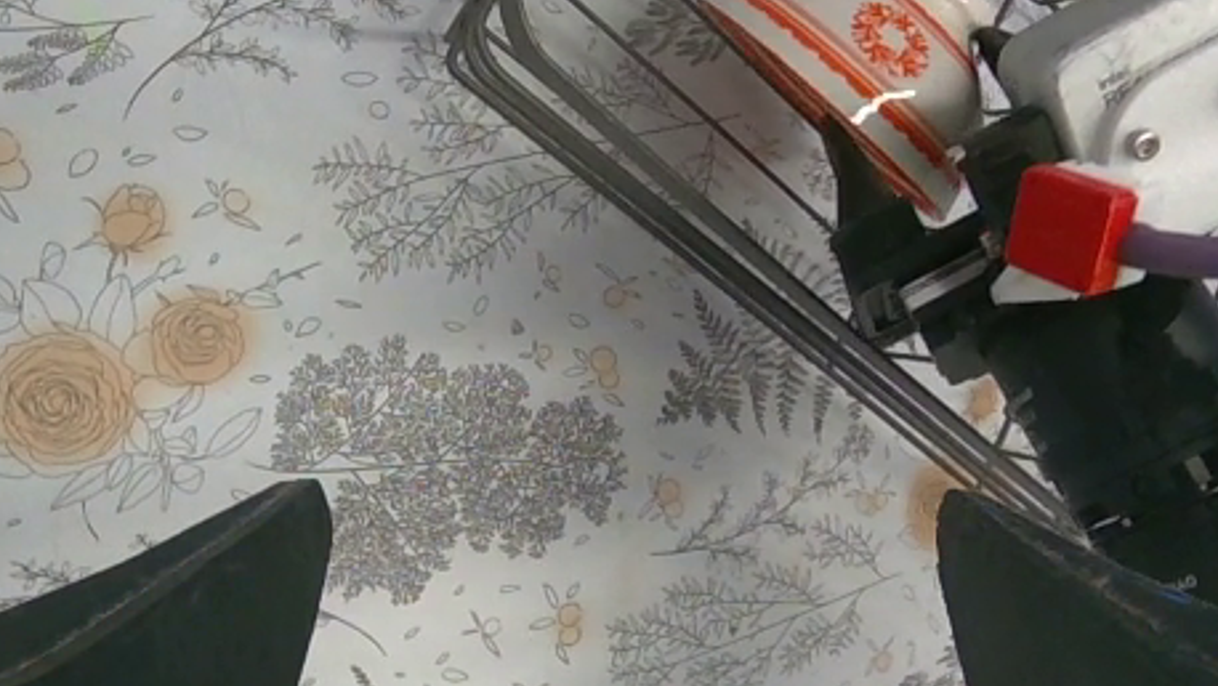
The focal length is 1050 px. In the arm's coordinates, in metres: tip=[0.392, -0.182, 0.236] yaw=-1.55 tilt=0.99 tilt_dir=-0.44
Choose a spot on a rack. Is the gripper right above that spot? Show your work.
Rack: at (581, 35)
Going straight down, the gripper lands at: (260, 424)
Error right in the image ≈ 0.110 m
Error up in the image ≈ 0.136 m
Image right, in the arm's axes = (cos(yaw), sin(yaw)) = (cos(-1.55), sin(-1.55)) = (0.021, -1.000)
Image up, in the arm's axes = (-sin(yaw), cos(yaw)) = (1.000, 0.021)
Move = error right * image right + error up * image up = 0.110 * (0.021, -1.000) + 0.136 * (1.000, 0.021) = (0.138, -0.107) m
Goal = tip + move = (0.392, -0.182) + (0.138, -0.107) = (0.530, -0.289) m
Distance to move = sqrt(0.138^2 + (-0.107)^2) = 0.175 m
Lined up (within 0.02 m)? 0.175 >= 0.02, so no
